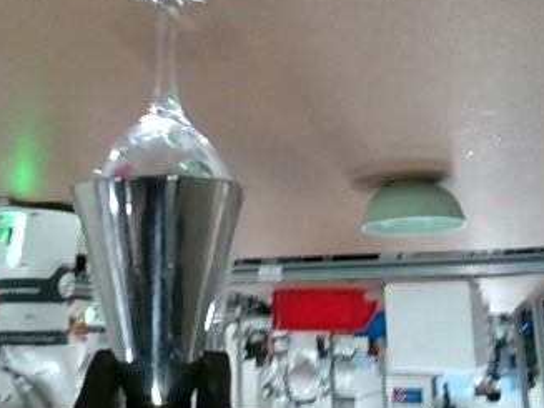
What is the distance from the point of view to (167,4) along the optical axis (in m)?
0.390

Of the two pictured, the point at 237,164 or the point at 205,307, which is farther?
the point at 237,164

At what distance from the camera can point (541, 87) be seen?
566 mm

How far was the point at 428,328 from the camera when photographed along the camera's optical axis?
2.179m

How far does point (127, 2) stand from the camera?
0.392 metres

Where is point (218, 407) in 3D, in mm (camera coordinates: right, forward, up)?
(-11, 134, -42)

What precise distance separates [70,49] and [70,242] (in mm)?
579

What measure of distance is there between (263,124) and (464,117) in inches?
7.56

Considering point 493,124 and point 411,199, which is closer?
point 493,124

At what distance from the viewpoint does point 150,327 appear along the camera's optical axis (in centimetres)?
13.5

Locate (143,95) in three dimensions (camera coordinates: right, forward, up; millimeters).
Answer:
(-111, 545, 93)

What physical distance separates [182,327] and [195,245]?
18 mm

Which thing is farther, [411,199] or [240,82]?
[411,199]

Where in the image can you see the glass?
(162, 119)

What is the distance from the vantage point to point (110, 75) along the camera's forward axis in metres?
0.501

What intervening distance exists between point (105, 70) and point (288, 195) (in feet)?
1.597

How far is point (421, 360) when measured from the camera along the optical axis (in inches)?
85.52

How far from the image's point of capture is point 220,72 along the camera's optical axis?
19.85 inches

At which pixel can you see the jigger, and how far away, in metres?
[155,252], 0.132 metres
